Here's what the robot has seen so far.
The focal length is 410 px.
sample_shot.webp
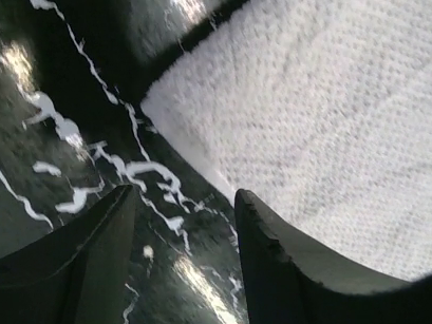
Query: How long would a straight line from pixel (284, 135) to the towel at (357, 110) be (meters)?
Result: 0.038
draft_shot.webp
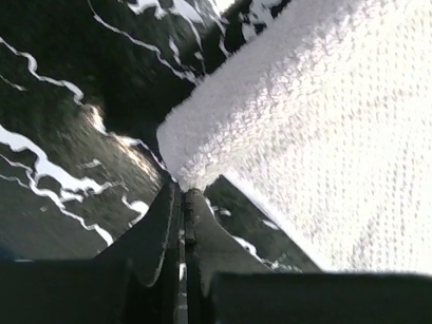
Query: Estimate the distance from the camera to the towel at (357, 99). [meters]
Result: 0.206
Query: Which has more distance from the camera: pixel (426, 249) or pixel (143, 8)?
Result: pixel (426, 249)
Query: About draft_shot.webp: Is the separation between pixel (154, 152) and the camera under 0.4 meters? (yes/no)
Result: Yes
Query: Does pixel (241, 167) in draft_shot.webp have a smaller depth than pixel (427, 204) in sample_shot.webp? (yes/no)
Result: Yes
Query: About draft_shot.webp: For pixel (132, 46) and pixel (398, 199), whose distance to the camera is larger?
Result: pixel (398, 199)
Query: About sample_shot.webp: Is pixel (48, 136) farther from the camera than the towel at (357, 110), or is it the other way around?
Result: towel at (357, 110)
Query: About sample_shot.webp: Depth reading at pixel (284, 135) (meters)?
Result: 0.193
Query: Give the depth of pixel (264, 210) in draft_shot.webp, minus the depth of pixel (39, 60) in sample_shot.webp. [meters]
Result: 0.075
